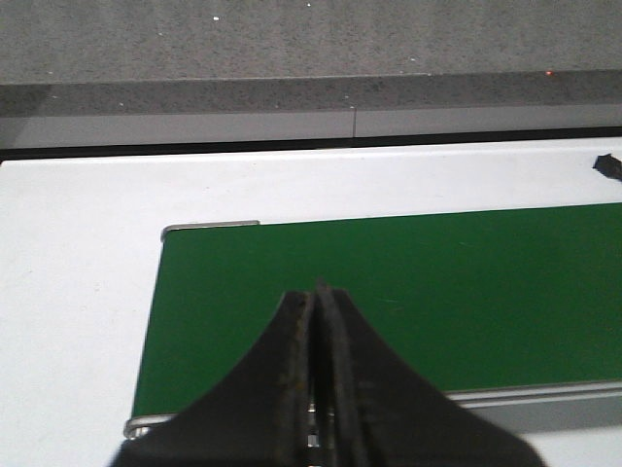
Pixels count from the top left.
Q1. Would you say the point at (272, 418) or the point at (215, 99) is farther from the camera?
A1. The point at (215, 99)

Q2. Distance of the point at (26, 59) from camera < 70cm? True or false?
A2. True

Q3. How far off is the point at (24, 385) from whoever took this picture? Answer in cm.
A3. Approx. 36.2cm

